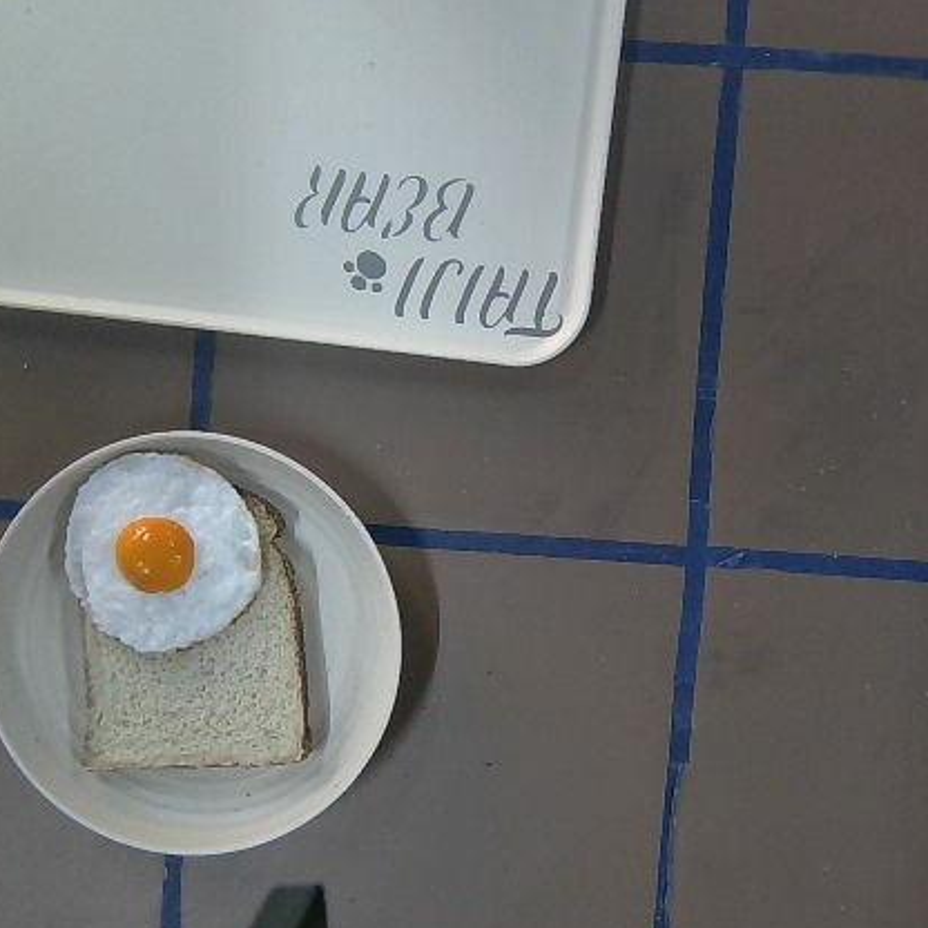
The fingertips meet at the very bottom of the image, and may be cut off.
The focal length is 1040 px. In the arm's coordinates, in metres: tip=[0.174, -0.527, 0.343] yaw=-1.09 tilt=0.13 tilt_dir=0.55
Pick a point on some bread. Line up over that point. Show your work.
Bread: at (221, 701)
Where the gripper would land: (595, 658)
Error right in the picture ~ -0.176 m
Error up in the picture ~ -0.014 m
Picture right, in the arm's axes = (cos(yaw), sin(yaw)) = (cos(-1.09), sin(-1.09)) = (0.462, -0.887)
Picture up, in the arm's axes = (-sin(yaw), cos(yaw)) = (0.887, 0.462)
Move = error right * picture right + error up * picture up = -0.176 * (0.462, -0.887) + (-0.014) * (0.887, 0.462) = (-0.094, 0.150) m
Goal = tip + move = (0.174, -0.527) + (-0.094, 0.150) = (0.080, -0.377) m
Distance to move = sqrt((-0.094)**2 + 0.150**2) = 0.177 m
Lined up to begin with (within 0.02 m)? 0.177 >= 0.02, so no
